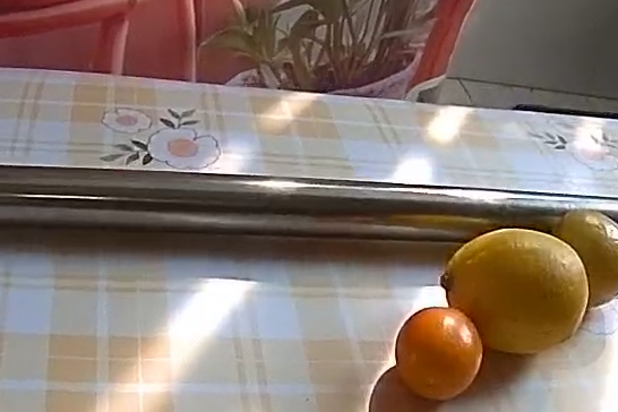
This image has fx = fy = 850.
If you covered the left half of this photo with your hand, would most of the metal rod seen at (17, 197) still be visible?
no
Would it be false to say the metal rod seen at (17, 197) is to the right of the orange seen at (438, 350) from the camera's view?
yes
